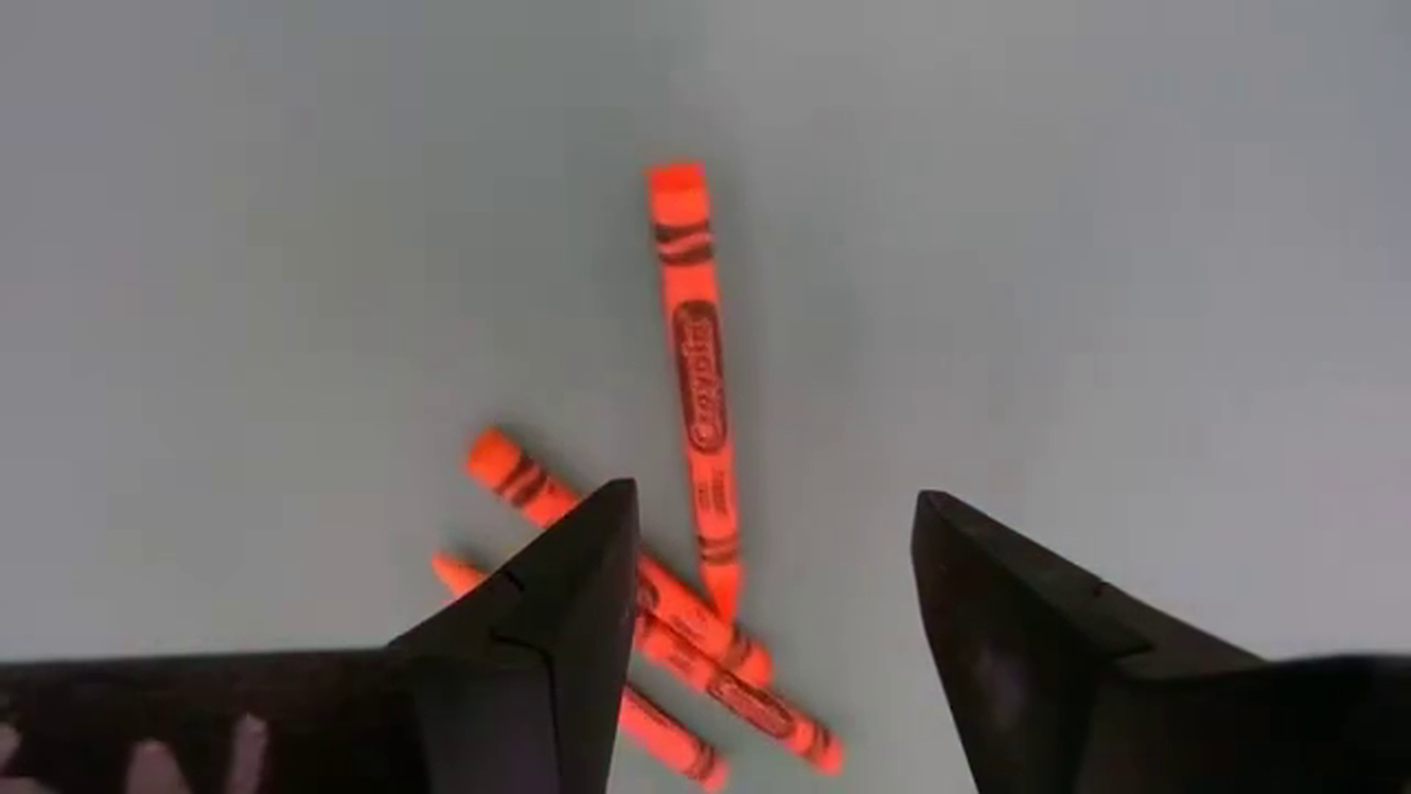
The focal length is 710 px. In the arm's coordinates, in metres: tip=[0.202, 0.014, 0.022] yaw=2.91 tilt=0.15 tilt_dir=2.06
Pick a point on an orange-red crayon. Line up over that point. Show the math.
Orange-red crayon: at (677, 195)
Where the gripper would land: (759, 447)
Error right in the image: about -0.014 m
Error up in the image: about 0.045 m
Image right, in the arm's axes = (cos(yaw), sin(yaw)) = (cos(2.91), sin(2.91)) = (-0.973, 0.230)
Image up, in the arm's axes = (-sin(yaw), cos(yaw)) = (-0.230, -0.973)
Move = error right * image right + error up * image up = -0.014 * (-0.973, 0.230) + 0.045 * (-0.230, -0.973) = (0.003, -0.047) m
Target = tip + move = (0.202, 0.014) + (0.003, -0.047) = (0.205, -0.033) m
Length of the move = sqrt(0.003^2 + (-0.047)^2) = 0.047 m
Lined up before the move (within 0.02 m)? 0.047 >= 0.02, so no
